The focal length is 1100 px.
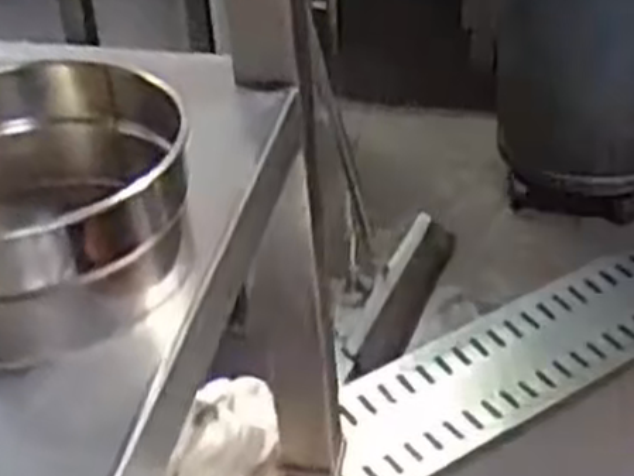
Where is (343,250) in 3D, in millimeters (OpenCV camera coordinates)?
(57, 26, 2304)

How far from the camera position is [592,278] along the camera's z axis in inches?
83.24

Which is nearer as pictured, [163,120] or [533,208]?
[163,120]

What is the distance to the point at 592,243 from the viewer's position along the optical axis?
217.3cm

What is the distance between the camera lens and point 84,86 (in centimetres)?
40.9

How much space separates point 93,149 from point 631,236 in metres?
1.905

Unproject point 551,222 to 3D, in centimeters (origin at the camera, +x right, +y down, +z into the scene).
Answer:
(48.5, -3.1, 223.8)

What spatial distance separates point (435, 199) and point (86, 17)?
1.077 m

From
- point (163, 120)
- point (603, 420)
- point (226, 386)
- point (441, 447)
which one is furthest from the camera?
point (603, 420)

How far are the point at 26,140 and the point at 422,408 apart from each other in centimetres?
154.4

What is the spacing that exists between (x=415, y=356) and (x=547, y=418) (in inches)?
10.26

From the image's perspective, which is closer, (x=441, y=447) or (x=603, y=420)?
(x=441, y=447)

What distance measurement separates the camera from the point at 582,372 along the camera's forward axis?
1944mm

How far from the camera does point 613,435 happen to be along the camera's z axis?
6.783 feet

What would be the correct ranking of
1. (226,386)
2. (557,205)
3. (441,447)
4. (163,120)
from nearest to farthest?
1. (163,120)
2. (226,386)
3. (441,447)
4. (557,205)

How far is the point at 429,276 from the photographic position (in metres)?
2.144

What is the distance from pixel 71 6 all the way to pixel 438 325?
1027 millimetres

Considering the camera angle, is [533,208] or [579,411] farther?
[533,208]

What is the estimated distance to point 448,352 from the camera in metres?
2.020

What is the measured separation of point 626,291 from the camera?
207.3cm

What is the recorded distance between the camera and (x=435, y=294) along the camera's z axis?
2.135 metres

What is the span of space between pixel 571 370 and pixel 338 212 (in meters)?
0.571

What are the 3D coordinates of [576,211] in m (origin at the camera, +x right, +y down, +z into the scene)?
(0.536, -0.054, 2.224)
